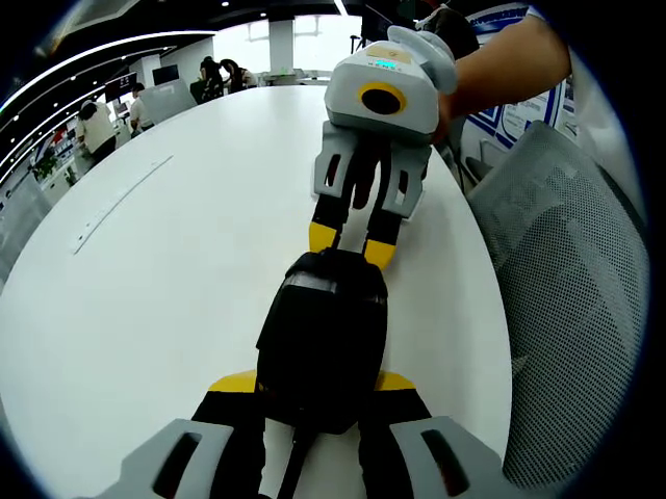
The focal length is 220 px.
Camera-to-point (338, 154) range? 0.157 metres
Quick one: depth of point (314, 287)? 0.077 metres
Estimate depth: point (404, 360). 0.140 metres
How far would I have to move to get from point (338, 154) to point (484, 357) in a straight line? 0.205 metres
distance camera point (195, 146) 0.391 metres
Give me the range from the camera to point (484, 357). 0.136 metres
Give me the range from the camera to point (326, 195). 0.160 metres
